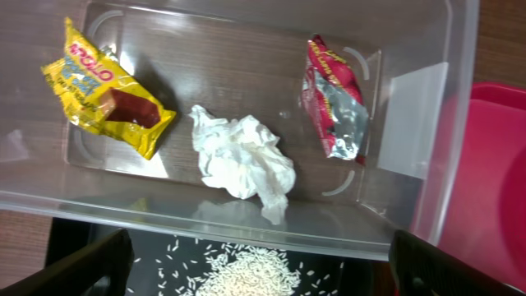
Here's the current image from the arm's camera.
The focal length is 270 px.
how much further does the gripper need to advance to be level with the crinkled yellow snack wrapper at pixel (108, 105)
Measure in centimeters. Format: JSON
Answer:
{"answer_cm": 13.4}
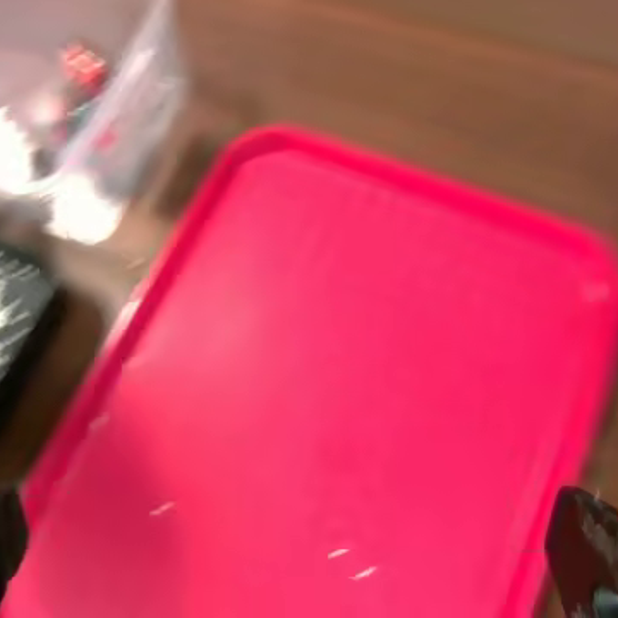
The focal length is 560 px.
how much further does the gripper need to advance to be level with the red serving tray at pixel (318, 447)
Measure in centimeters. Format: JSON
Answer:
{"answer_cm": 21.7}
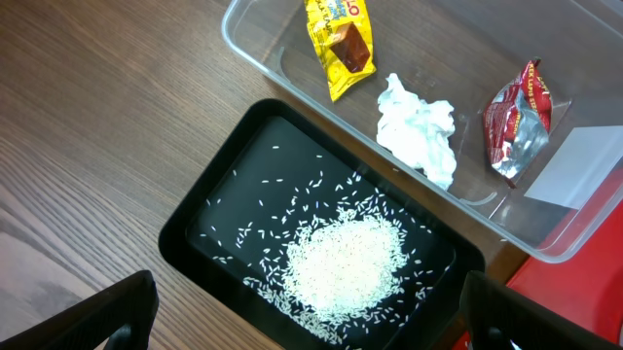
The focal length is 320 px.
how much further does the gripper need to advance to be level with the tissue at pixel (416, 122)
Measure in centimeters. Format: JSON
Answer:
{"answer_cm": 21.7}
